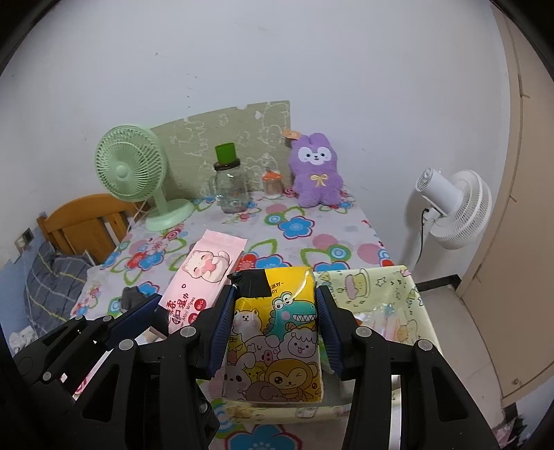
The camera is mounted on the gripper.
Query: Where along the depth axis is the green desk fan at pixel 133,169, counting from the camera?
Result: 408 millimetres
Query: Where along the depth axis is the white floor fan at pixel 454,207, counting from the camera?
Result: 493 millimetres
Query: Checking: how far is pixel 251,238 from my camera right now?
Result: 473 millimetres
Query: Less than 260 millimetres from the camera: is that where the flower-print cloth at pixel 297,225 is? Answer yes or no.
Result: no
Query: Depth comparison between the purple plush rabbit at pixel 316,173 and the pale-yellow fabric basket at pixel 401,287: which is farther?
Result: the purple plush rabbit
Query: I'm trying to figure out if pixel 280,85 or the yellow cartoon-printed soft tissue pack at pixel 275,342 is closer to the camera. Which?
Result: the yellow cartoon-printed soft tissue pack at pixel 275,342
